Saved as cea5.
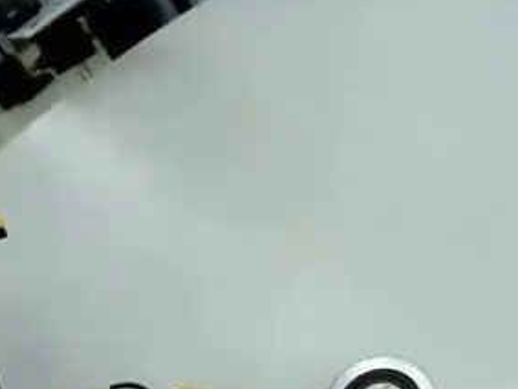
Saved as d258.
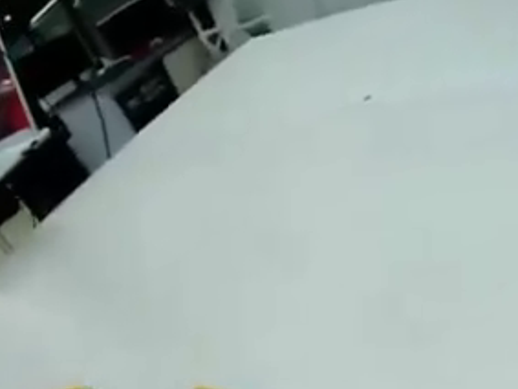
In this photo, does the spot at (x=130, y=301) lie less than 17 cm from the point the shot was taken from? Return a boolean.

false

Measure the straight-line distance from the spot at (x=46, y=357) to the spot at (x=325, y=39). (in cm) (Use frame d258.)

79.1 cm

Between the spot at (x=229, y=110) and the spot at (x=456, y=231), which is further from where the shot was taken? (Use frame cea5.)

the spot at (x=229, y=110)

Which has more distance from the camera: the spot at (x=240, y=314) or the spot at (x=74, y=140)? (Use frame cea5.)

the spot at (x=74, y=140)

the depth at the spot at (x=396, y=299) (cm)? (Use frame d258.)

23.1 cm

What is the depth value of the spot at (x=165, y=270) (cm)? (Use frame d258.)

34.3 cm

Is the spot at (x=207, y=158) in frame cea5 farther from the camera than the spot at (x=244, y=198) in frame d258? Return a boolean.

false

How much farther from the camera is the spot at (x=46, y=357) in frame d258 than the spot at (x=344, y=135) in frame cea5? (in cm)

4.4 cm

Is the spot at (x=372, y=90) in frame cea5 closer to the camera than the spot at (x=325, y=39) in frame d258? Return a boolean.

true

